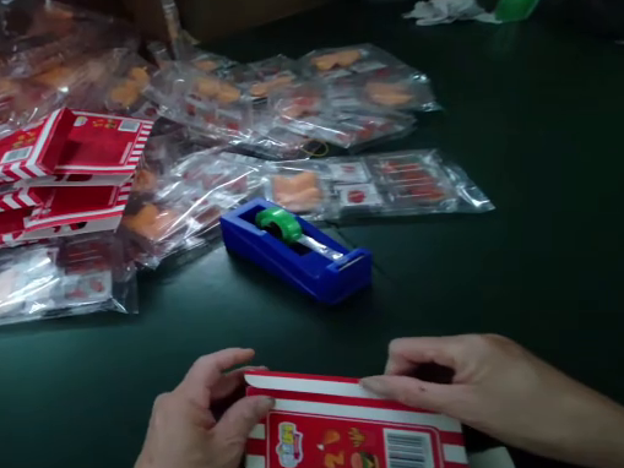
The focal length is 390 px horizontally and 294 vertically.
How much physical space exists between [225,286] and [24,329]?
0.242 meters

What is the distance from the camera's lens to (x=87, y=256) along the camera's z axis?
0.394 meters

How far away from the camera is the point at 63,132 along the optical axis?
15.83 inches

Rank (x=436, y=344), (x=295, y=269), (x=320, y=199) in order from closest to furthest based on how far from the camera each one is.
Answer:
(x=436, y=344), (x=295, y=269), (x=320, y=199)

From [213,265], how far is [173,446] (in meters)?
0.275

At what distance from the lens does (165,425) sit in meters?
0.216

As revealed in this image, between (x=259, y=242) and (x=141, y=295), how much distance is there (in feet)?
0.506

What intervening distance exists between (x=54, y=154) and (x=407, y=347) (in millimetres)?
408

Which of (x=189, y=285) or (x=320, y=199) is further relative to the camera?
(x=320, y=199)

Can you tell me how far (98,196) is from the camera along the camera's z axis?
15.98 inches

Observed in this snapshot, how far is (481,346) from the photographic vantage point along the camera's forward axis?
271 mm

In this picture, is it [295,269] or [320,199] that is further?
[320,199]

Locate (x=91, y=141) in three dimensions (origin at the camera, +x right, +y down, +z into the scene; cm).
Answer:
(-26.5, -16.4, 44.5)

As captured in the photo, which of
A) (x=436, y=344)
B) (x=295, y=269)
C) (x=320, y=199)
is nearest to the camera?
(x=436, y=344)

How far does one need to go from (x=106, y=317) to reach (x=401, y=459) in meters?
0.292

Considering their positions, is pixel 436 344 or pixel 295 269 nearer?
pixel 436 344

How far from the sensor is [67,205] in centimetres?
39.4

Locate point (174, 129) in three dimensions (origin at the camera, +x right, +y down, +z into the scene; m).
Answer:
(-0.204, -0.223, 0.597)

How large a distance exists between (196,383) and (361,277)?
0.701ft

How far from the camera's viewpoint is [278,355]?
0.383 metres

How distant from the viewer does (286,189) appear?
52.4cm

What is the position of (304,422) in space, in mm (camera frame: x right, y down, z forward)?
(-3, 168, 270)

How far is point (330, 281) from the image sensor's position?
14.96 inches
